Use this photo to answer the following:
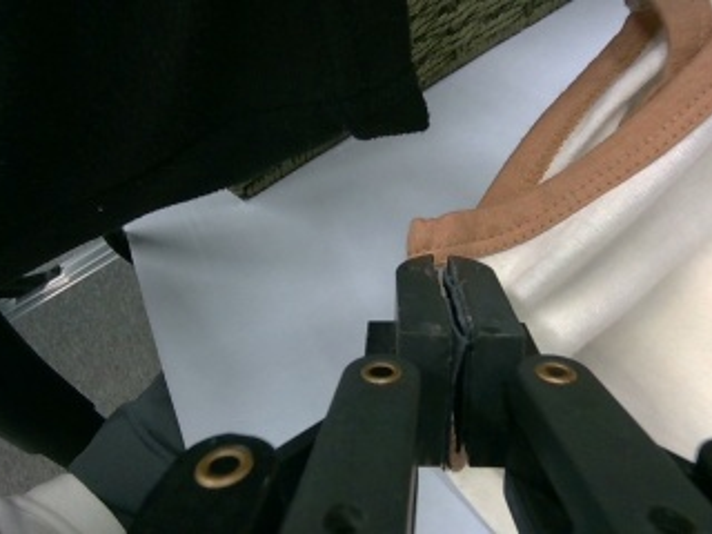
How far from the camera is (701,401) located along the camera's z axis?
0.132 meters

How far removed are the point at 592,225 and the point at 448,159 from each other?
0.129 metres

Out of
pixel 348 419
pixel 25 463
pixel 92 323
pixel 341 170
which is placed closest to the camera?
pixel 348 419

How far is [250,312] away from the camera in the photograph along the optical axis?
0.210 meters

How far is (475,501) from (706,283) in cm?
10.6

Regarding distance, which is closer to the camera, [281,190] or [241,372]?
[241,372]

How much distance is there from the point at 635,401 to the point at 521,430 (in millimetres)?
93

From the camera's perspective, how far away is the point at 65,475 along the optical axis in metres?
0.334

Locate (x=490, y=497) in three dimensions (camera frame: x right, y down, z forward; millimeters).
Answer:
(39, 67, 137)

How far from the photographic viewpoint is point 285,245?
225 millimetres

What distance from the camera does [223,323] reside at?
0.211m

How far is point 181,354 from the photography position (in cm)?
20.9

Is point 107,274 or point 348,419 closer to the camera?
point 348,419

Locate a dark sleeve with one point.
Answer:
(152,101)

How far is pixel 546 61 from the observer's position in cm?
24.3

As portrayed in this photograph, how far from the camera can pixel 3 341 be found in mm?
341

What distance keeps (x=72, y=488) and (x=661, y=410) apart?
0.337m

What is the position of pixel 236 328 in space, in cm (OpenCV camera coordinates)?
(-4.9, 2.6, 20.7)
